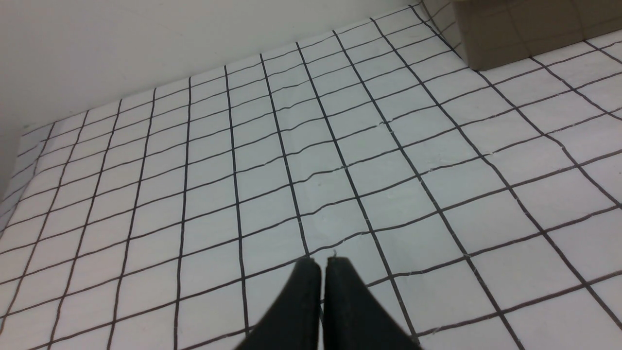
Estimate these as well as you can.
The extra depth of the spot at (32, 52) over the spot at (69, 274) is 6.4 inches.
The 3D distance between the box located at (514, 34) and the spot at (227, 207) comes to 11.4 inches.
The image puts the spot at (504, 147) at a depth of 12.6 inches.
Seen from the camera, the spot at (47, 262) lies at a depth of 14.3 inches.
Seen from the camera, the box located at (514, 34) lies at a depth of 15.2 inches.
